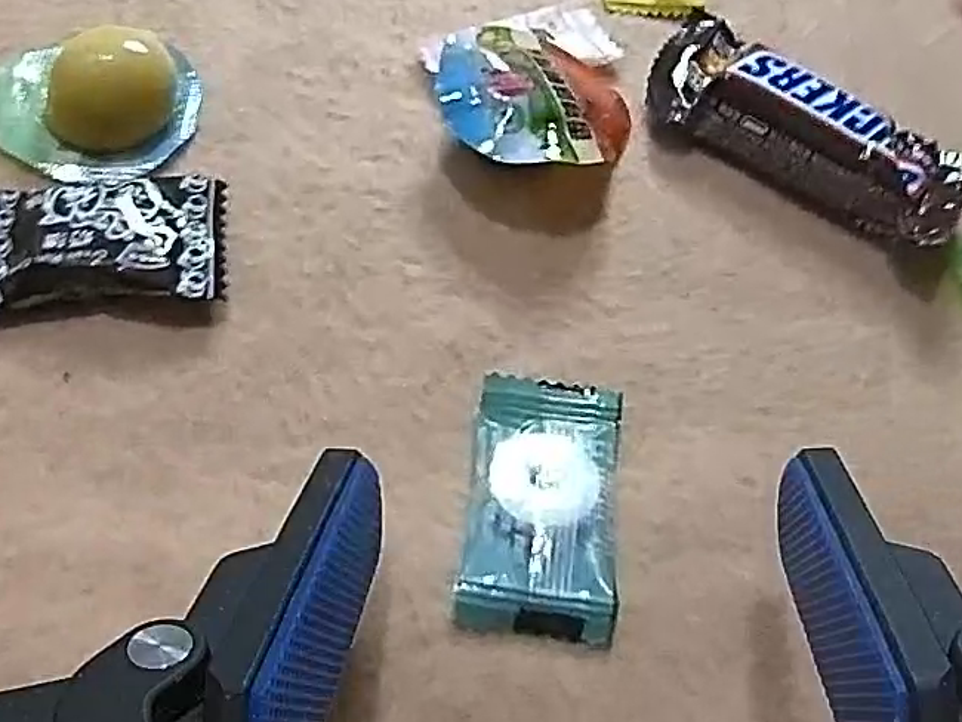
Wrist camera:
- Ranked by vertical place in the image, with rank 1 nearest the top edge, which of the teal candy at <543, 506> or the yellow jelly cup at <99, 92> has the lower-numbered rank?
[A] the teal candy
[B] the yellow jelly cup
- [B]
- In the image, which direction should the teal candy at <543, 506> be nudged to increase its distance from the yellow jelly cup at <99, 92>, right or left?
[A] left
[B] right
- [B]
- Which would be the incorrect pick if the instruction was 'take the one on the right in this view', the teal candy at <543, 506> or the yellow jelly cup at <99, 92>?
[A] the teal candy
[B] the yellow jelly cup
- [B]
- To centre the black candy at <99, 252>, which direction would be counterproductive to pan, right or left?
[A] right
[B] left
- [A]
